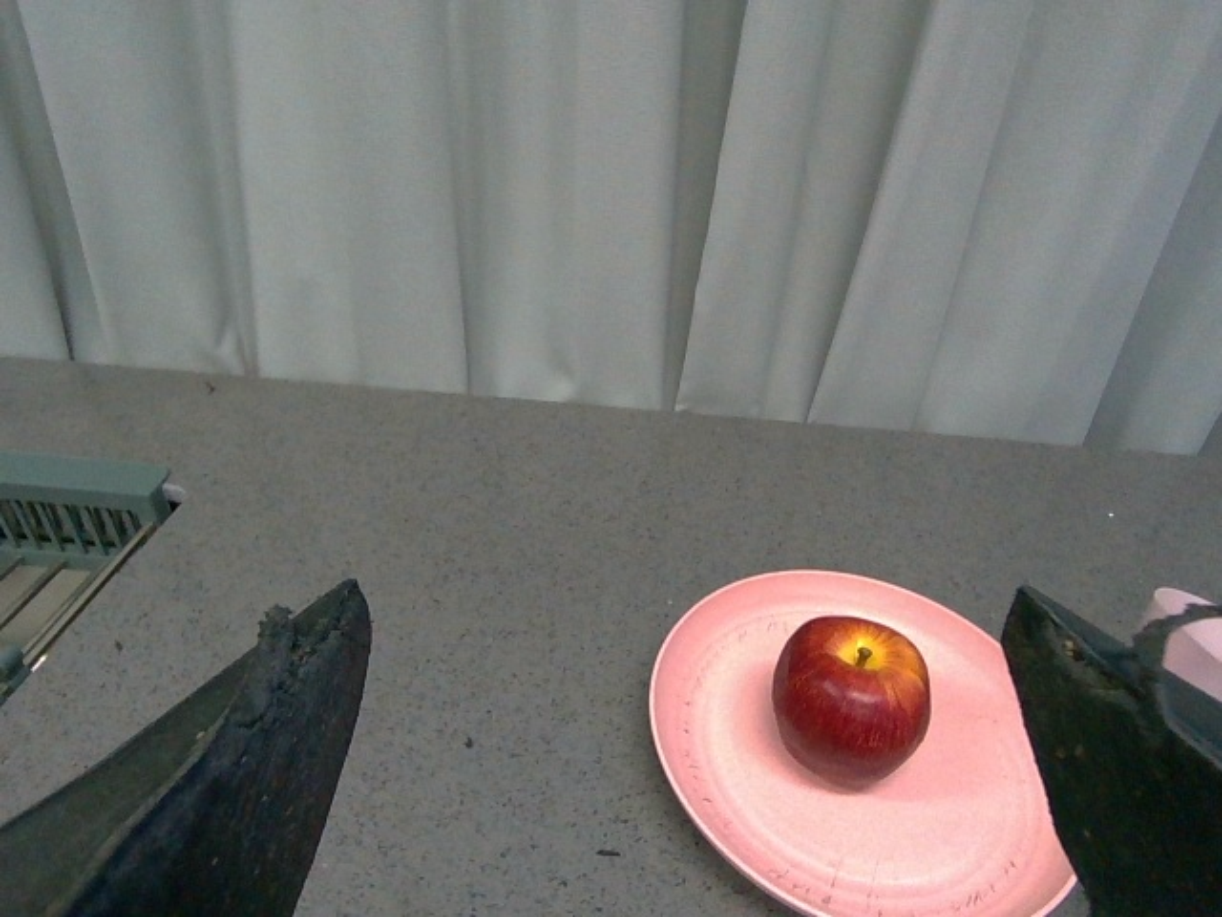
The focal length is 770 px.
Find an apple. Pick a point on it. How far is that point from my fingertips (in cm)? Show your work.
Where the fingertips would meet: pixel (686, 609), depth ~ 10.2 cm
Apple: pixel (850, 679), depth ~ 36.3 cm
Forward = object depth - fingertip depth = 36.3 - 10.2 = 26.1 cm
Right of the fingertips ~ 10.5 cm
Down from the fingertips ~ 8.1 cm
Straight-line distance = sqrt(forward**2 + right**2 + down**2) = sqrt(26.1**2 + 10.5**2 + 8.1**2) = 29.3 cm
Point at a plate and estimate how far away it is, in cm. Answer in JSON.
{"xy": [951, 835], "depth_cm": 37.2}
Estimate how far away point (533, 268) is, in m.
0.664
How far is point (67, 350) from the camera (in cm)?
75.9
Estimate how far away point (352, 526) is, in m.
0.558
